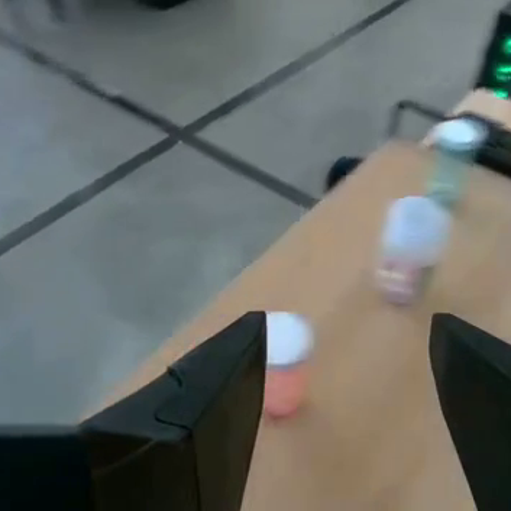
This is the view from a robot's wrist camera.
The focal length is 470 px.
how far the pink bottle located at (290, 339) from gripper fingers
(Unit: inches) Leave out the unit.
3.7

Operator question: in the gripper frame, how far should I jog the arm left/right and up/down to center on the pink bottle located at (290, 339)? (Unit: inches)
left by 0.8 / down by 1.8

